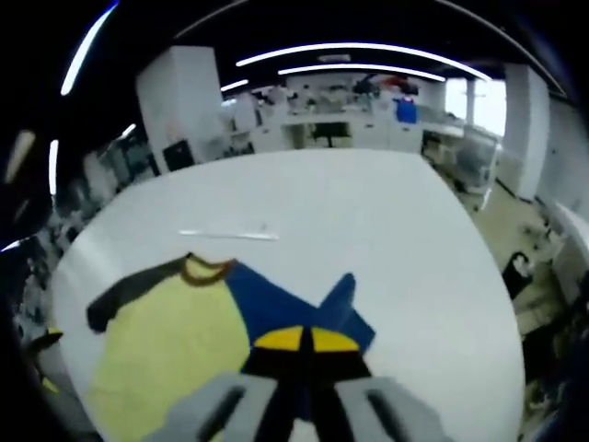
From this vantage point, how far off is point (299, 345)?
Close to 89 millimeters.
Tell me how far into the scene point (251, 233) sits, measured from the camera.
It's 397 millimeters away.
Which of point (249, 331) or point (442, 115) is the shorter distance from the camera?
Point (249, 331) sits closer.
What's the distance from my viewpoint to point (465, 248)?
The camera is 281 millimeters from point (465, 248).
